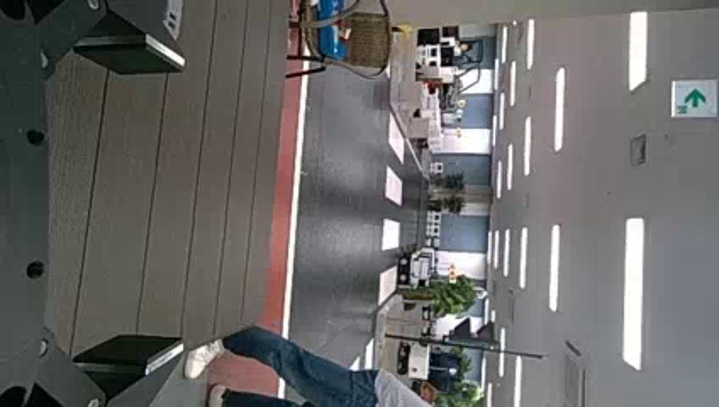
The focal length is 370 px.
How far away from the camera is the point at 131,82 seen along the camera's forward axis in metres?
0.438

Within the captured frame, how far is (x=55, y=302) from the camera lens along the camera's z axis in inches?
13.90

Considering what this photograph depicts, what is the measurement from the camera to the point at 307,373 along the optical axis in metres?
1.575

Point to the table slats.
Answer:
(170, 187)
